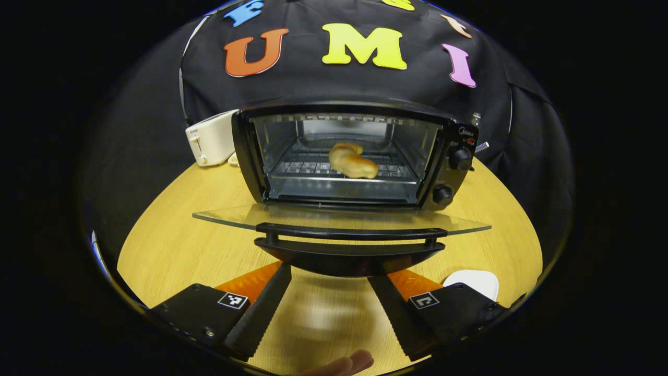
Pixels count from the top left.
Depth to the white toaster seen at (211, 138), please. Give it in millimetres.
345

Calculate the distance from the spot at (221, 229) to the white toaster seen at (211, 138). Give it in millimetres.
298

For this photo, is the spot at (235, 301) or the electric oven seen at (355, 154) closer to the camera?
spot at (235, 301)

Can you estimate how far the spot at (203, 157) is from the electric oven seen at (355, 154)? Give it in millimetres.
423

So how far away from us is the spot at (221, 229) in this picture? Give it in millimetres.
230

